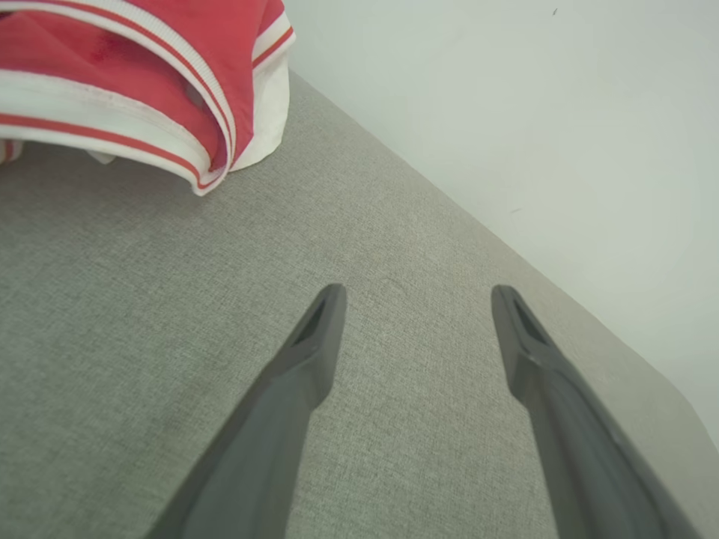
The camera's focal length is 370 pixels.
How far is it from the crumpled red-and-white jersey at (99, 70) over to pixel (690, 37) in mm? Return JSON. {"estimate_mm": 688}
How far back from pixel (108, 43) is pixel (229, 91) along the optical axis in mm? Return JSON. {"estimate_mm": 32}
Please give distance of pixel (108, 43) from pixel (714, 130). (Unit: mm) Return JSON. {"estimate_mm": 756}
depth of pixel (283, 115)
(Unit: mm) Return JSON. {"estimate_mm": 277}
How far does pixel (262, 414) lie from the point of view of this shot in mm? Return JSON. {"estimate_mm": 67}
